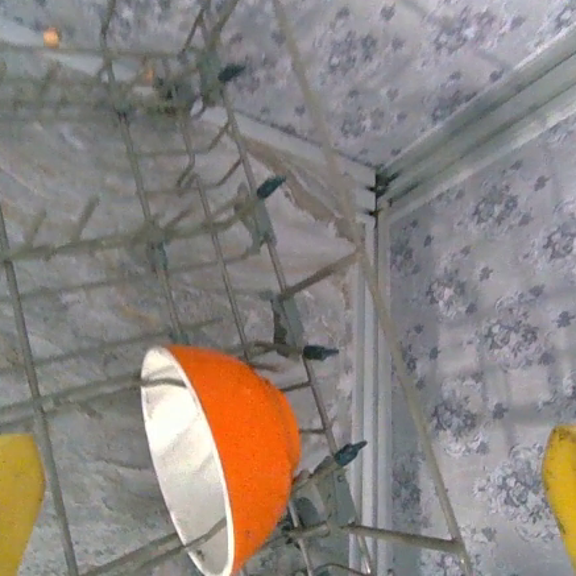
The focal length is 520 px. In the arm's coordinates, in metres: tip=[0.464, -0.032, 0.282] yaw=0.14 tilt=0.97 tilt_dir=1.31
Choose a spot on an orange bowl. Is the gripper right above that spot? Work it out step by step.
Orange bowl: at (220, 425)
Going straight down, the gripper lands at: (70, 480)
Offset right in the image ≈ 0.037 m
Offset up in the image ≈ 0.020 m
Image right, in the arm's axes = (cos(yaw), sin(yaw)) = (cos(0.14), sin(0.14)) = (0.990, 0.140)
Image up, in the arm's axes = (-sin(yaw), cos(yaw)) = (-0.140, 0.990)
Move = offset right × image right + offset up × image up = 0.037 × (0.990, 0.140) + 0.020 × (-0.140, 0.990) = (0.034, 0.025) m
New position = tip + move = (0.464, -0.032) + (0.034, 0.025) = (0.498, -0.007) m
Distance to move = √(0.034² + 0.025²) = 0.042 m
Lined up (within 0.02 m)? 0.042 ≥ 0.02, so no
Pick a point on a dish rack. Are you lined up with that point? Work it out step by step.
Dish rack: at (73, 193)
Going straight down, the gripper lands at: (70, 480)
Offset right in the image ≈ -0.027 m
Offset up in the image ≈ 0.190 m
Image right, in the arm's axes = (cos(yaw), sin(yaw)) = (cos(0.14), sin(0.14)) = (0.990, 0.140)
Image up, in the arm's axes = (-sin(yaw), cos(yaw)) = (-0.140, 0.990)
Move = offset right × image right + offset up × image up = -0.027 × (0.990, 0.140) + 0.190 × (-0.140, 0.990) = (-0.053, 0.184) m
New position = tip + move = (0.464, -0.032) + (-0.053, 0.184) = (0.411, 0.152) m
Distance to move = √((-0.053)² + 0.184²) = 0.191 m
Lined up (within 0.02 m)? 0.191 ≥ 0.02, so no
